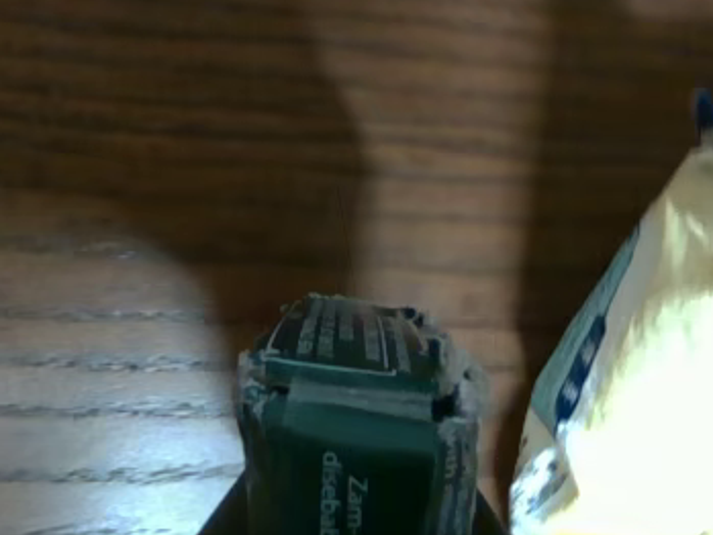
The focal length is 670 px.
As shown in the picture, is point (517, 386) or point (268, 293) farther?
point (517, 386)

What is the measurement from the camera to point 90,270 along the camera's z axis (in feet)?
0.394

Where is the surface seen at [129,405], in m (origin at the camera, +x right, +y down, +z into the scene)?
(-0.045, 0.027, 0.129)

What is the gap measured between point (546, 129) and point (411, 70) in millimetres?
34

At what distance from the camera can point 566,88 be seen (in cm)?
14.4

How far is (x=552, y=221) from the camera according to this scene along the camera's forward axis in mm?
150

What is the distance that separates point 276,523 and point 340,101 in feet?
0.284

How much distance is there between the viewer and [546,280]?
154mm

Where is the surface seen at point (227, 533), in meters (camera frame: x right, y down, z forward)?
(-0.014, 0.029, 0.072)

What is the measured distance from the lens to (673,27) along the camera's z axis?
0.148 meters

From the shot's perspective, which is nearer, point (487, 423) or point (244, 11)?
point (244, 11)

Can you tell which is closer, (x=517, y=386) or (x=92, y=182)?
(x=92, y=182)

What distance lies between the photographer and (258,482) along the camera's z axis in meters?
0.064

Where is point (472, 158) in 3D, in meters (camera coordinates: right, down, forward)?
(0.024, -0.023, 0.140)

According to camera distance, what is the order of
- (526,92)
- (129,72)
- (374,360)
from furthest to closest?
(526,92) → (129,72) → (374,360)

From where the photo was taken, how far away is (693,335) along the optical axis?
9.9 centimetres

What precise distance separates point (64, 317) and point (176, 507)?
0.155 ft

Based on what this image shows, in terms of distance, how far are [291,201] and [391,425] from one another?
0.076 meters

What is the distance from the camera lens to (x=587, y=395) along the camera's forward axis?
0.398 ft

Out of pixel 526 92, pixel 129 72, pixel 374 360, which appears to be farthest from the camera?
pixel 526 92

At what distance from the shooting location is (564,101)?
144 mm

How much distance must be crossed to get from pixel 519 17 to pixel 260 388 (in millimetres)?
104

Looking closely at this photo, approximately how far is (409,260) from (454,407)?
0.080 m
